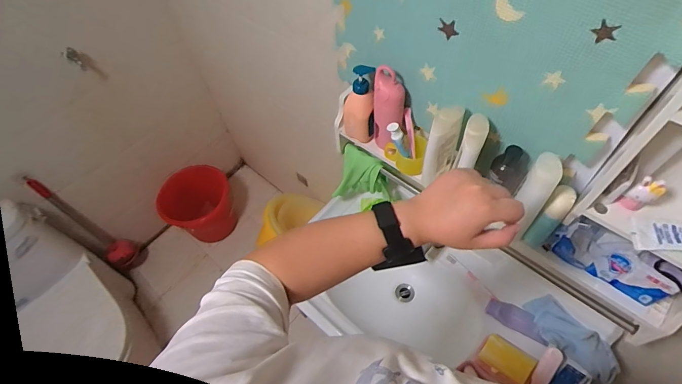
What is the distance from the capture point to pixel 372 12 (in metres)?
0.717

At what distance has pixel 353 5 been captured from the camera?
2.422 feet

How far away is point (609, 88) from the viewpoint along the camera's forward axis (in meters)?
0.514

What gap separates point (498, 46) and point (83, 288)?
5.311 ft

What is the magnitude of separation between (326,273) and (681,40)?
1.580 ft

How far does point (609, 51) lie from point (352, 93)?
0.491m

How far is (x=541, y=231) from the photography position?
0.709m

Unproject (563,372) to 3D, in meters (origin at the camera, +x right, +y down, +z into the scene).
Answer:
(0.532, 0.432, 0.897)

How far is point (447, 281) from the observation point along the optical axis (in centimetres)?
112.8

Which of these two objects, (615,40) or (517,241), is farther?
(517,241)

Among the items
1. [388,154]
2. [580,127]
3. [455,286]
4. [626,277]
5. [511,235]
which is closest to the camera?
[511,235]

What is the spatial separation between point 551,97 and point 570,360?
2.248 feet

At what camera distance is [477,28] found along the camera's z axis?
23.11 inches

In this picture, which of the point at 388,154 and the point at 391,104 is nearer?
the point at 391,104

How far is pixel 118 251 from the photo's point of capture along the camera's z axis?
6.160ft

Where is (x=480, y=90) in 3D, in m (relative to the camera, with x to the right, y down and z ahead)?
(0.248, -0.180, 0.666)

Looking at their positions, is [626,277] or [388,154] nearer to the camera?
[626,277]

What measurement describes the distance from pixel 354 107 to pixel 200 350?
2.181 ft

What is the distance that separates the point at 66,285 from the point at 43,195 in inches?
14.43

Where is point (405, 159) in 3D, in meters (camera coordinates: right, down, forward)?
(0.146, -0.073, 0.854)

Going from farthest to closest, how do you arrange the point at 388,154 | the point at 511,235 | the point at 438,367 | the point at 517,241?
the point at 388,154 > the point at 517,241 > the point at 511,235 > the point at 438,367

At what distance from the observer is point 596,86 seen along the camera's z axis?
524 mm

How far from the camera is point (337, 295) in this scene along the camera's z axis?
1.203m
